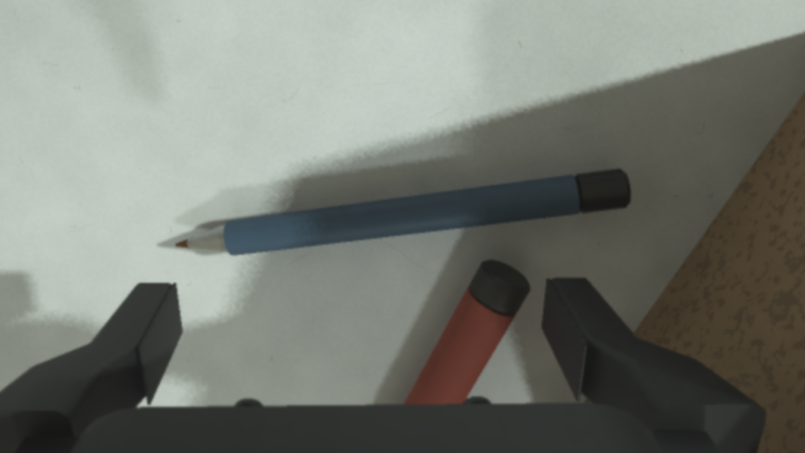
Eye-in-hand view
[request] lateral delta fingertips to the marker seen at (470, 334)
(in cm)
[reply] For the marker seen at (470, 334): 3.0 centimetres to the right.
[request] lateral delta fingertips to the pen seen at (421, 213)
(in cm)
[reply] For the pen seen at (421, 213): 1.6 centimetres to the right.
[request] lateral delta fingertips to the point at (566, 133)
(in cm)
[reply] For the point at (566, 133): 5.4 centimetres to the right.
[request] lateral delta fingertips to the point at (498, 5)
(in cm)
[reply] For the point at (498, 5): 3.4 centimetres to the right.
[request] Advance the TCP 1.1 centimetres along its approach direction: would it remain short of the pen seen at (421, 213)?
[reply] Yes
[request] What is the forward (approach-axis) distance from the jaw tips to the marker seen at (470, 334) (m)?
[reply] Around 0.018 metres to go.
